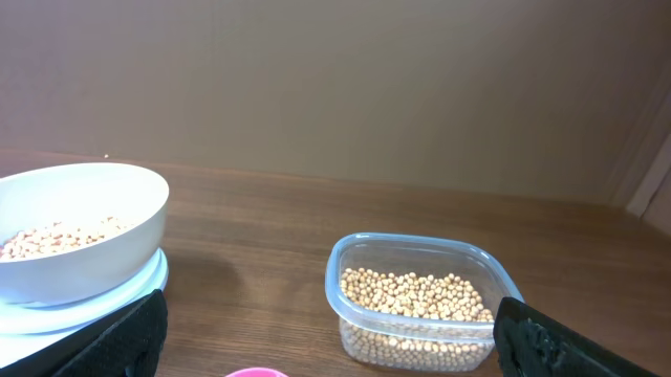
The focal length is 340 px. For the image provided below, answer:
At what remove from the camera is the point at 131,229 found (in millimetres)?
264

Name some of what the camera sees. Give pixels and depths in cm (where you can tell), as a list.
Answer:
- bowl (72,230): 32.7 cm
- clear tub (420,298)

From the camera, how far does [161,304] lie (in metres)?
0.09

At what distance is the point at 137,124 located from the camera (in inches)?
23.90

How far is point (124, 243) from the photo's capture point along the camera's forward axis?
0.865ft

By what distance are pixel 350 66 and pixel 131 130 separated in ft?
1.34

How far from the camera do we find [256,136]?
0.61 metres

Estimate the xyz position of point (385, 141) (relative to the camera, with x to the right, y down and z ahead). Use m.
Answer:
(0.095, -0.082, 0.607)

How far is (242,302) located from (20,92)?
587 millimetres

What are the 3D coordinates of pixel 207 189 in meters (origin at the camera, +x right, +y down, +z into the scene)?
(-0.206, 0.002, 0.560)

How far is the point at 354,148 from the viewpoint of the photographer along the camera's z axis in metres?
0.61

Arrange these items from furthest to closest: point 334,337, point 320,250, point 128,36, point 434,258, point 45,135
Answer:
1. point 45,135
2. point 128,36
3. point 320,250
4. point 434,258
5. point 334,337

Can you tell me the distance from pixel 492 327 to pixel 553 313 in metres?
0.18

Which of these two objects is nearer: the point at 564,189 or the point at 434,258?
the point at 434,258

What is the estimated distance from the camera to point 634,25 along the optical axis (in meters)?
0.52

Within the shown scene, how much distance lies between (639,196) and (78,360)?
0.83m

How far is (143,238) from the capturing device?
0.28 metres

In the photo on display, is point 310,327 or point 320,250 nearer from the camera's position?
point 310,327
